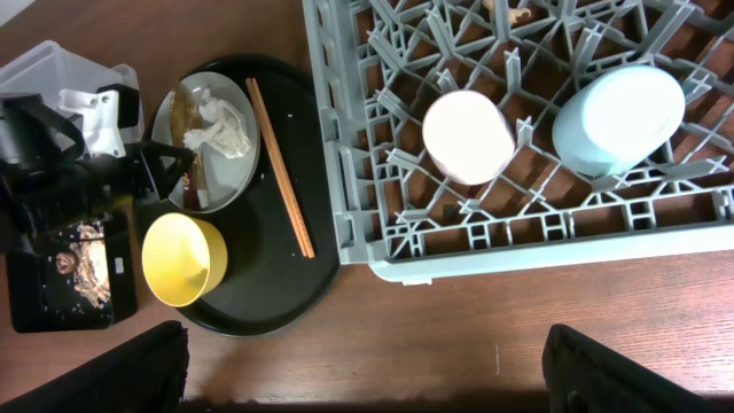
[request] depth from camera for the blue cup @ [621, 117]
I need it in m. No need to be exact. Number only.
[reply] 0.24
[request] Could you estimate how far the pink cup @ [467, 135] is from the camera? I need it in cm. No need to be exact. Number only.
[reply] 28
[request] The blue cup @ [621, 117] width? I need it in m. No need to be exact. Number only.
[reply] 0.06
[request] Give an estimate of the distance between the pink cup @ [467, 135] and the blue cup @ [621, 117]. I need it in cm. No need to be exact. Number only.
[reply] 10
